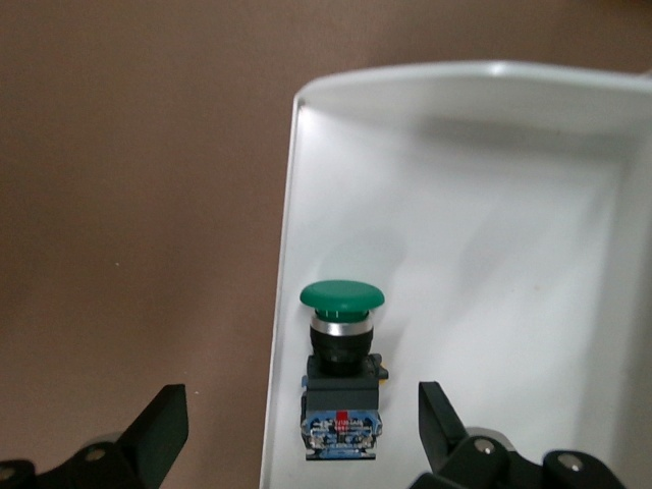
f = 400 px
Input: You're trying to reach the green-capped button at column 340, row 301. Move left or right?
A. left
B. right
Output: B
